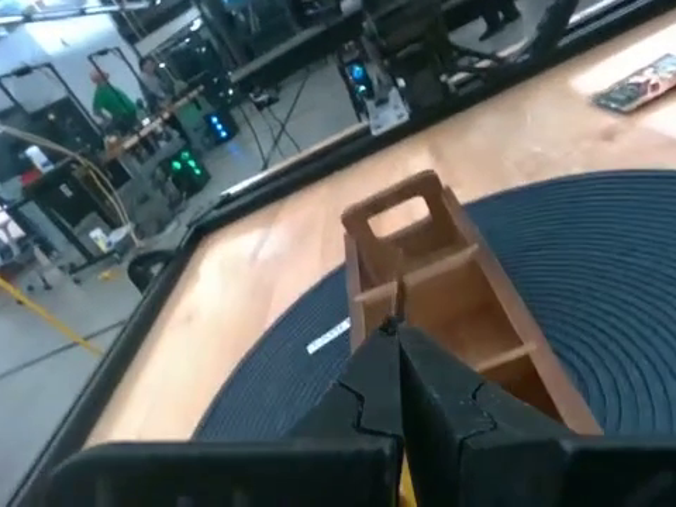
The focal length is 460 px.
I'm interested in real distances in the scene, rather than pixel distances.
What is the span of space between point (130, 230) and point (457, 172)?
13.645 ft

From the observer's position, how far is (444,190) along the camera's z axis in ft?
0.924

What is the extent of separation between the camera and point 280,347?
1.078ft

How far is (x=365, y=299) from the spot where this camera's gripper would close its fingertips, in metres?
0.132

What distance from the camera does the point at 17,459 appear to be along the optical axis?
215.1cm

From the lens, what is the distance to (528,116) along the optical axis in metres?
0.447

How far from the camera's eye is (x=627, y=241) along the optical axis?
0.245m

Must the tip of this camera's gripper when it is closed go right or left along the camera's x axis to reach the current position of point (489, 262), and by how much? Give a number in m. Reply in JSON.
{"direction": "right", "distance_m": 0.058}

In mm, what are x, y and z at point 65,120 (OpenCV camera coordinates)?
(-2476, -1210, 4176)

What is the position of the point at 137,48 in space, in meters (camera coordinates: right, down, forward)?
(-2.142, -2.190, 4.904)

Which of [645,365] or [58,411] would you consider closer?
[645,365]

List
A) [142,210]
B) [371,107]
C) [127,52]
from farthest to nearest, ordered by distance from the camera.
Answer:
[127,52] → [142,210] → [371,107]

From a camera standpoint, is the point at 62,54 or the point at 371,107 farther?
the point at 62,54

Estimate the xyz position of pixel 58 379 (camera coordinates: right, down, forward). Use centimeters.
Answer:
(-164.7, 74.4, 269.3)

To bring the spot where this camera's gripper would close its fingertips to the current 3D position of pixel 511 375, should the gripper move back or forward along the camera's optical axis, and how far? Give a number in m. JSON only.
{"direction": "forward", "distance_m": 0.053}

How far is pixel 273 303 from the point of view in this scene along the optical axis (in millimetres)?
392

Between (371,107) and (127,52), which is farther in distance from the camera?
(127,52)

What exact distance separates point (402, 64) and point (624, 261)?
404mm

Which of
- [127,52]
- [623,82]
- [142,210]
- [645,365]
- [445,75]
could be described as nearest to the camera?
[645,365]

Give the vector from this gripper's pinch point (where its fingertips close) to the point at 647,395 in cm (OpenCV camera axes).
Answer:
(10.9, 3.6, 6.6)

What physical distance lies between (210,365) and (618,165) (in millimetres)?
334

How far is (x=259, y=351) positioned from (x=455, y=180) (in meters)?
0.227

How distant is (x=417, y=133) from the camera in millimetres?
563

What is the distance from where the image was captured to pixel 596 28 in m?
0.503

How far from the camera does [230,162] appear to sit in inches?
192.24

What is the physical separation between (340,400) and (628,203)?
0.269m

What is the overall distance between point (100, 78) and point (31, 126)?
103.5cm
